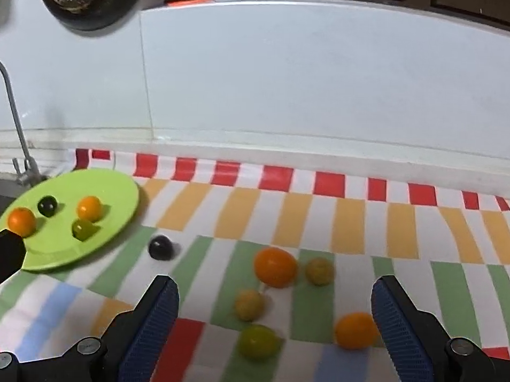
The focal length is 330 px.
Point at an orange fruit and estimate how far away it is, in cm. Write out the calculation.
Location: (274, 267)
Opposite edges: (253, 260), (295, 274)
Size in pixels = √((295 - 253)² + (274 - 260)²) = 44 px
Physical size ≈ 4.0 cm
Distance from the camera = focal length × physical size / size in pixels = 330 × 4.0 / 44 = 30.0 cm
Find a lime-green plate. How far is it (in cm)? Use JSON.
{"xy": [51, 248], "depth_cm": 33.0}
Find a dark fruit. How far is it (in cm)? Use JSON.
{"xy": [48, 204], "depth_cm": 37.5}
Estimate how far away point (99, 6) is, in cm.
36.1
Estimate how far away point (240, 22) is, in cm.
38.9
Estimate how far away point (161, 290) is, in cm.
10.1
